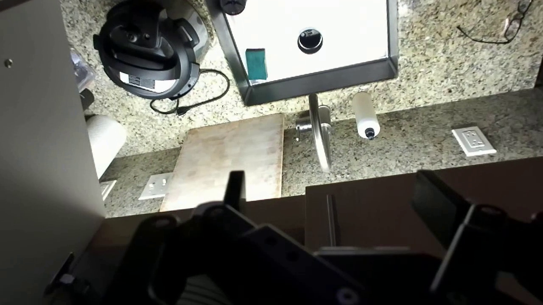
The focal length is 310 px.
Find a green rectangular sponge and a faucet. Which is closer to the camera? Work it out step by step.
Green rectangular sponge: pixel (255, 54), depth ≈ 112.9 cm
Faucet: pixel (315, 123), depth ≈ 74.8 cm
Depths: 74.8 < 112.9
Closer to the camera: faucet
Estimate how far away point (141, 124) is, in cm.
120.0
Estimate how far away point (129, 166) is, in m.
1.250
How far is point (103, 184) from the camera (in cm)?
120.4
